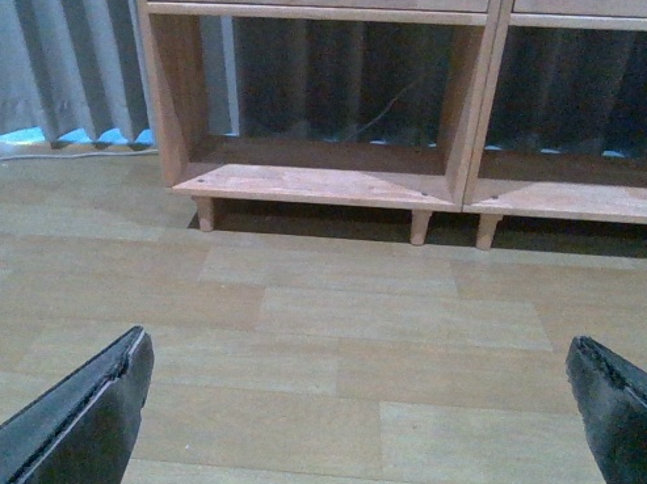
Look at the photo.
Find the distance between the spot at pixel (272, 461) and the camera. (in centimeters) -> 68.9 cm from the camera.
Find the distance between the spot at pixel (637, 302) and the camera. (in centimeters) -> 100.0 cm from the camera.
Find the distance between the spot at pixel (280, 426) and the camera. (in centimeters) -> 73.3 cm from the camera.
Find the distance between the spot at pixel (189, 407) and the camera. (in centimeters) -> 75.6 cm from the camera.
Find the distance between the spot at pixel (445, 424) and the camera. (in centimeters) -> 74.6 cm from the camera.
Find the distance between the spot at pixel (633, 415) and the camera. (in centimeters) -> 8.4 cm from the camera.
